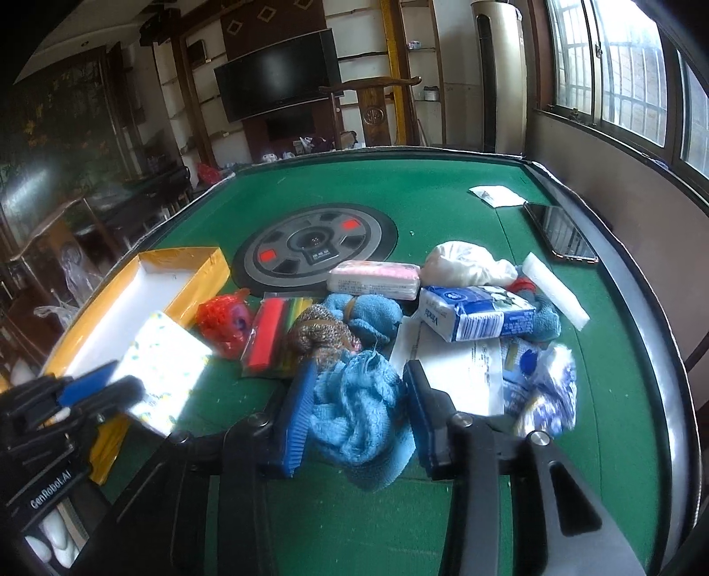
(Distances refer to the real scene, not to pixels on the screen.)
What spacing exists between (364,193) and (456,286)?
0.317 meters

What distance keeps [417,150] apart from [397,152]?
5.2 centimetres

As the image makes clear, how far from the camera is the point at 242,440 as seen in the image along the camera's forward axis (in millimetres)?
65

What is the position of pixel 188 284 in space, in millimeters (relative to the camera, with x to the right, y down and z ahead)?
(-182, -16, 257)

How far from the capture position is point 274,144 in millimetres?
2330

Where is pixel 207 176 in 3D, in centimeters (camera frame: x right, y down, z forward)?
(-158.0, -131.9, 239.7)

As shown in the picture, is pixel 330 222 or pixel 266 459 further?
pixel 330 222

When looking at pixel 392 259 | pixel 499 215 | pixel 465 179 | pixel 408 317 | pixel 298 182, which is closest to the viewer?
pixel 408 317

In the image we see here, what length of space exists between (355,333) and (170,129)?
11.549 ft

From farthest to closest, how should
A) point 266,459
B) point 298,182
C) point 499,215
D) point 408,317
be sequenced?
1. point 298,182
2. point 499,215
3. point 408,317
4. point 266,459

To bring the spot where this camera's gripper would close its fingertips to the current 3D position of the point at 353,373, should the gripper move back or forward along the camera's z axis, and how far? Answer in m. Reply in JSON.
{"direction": "back", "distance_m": 0.023}

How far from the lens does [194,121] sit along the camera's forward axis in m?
2.123

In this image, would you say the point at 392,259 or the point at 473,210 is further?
the point at 473,210

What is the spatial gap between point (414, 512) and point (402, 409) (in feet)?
0.296

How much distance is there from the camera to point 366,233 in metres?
0.353

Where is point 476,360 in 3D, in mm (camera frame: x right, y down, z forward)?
(81, 41, 169)

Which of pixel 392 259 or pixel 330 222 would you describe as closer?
pixel 392 259

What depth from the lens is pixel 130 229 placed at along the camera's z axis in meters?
1.328

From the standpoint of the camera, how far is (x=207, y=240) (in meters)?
0.427

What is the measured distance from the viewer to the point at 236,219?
1.533ft

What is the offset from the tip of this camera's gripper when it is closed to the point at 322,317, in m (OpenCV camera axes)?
(-0.023, -0.024, 0.056)

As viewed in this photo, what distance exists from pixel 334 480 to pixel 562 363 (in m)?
0.164

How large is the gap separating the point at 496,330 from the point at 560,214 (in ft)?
1.089

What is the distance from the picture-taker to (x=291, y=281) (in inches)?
11.83

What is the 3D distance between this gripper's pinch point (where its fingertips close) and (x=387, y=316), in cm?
8.3

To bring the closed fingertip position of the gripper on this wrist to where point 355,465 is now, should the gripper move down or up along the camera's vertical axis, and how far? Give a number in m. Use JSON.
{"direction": "down", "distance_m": 0.026}

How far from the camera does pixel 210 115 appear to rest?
2.121 m
